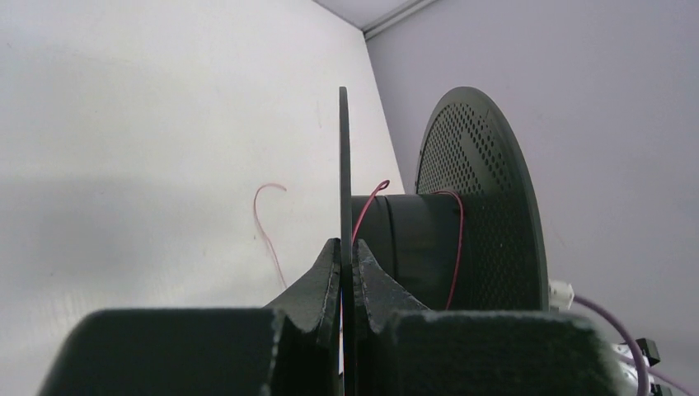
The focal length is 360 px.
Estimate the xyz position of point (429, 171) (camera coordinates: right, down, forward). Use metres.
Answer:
(0.046, -0.020, 0.224)

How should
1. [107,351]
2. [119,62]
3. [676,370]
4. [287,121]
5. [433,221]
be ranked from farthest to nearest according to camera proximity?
1. [676,370]
2. [287,121]
3. [119,62]
4. [433,221]
5. [107,351]

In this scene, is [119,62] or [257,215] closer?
[119,62]

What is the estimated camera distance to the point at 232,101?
1.681 feet

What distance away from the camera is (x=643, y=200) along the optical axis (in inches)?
26.15

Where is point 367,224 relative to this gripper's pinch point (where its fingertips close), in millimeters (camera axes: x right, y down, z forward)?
(7, -8, 31)

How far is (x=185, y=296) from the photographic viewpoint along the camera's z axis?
0.387 metres

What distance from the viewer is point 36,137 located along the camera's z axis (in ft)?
1.023

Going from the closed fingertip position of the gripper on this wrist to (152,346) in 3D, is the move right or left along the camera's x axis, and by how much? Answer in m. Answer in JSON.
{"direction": "left", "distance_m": 0.016}

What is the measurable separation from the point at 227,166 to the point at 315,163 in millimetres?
193

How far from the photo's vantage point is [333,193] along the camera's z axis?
2.177 ft

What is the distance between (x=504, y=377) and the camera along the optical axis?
0.029 m

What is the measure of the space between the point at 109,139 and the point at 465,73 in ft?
2.404

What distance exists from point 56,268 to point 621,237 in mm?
864

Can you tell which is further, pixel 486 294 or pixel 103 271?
pixel 103 271

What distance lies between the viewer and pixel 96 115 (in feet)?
1.168

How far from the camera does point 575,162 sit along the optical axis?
0.721 metres

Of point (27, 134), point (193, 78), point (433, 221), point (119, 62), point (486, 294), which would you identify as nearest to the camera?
point (486, 294)

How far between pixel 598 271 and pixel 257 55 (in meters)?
0.763

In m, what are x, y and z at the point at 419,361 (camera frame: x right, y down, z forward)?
(0.005, 0.013, 0.030)

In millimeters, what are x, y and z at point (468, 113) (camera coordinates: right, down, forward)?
(55, -44, 172)

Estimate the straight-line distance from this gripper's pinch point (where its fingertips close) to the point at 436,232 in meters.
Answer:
0.049

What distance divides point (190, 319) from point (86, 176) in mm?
390

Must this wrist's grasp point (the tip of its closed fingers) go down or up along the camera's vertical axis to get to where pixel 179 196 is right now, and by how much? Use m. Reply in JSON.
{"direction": "up", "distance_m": 0.026}

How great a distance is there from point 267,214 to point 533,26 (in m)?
0.682

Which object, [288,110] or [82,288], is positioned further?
[288,110]

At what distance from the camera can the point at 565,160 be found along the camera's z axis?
2.398ft
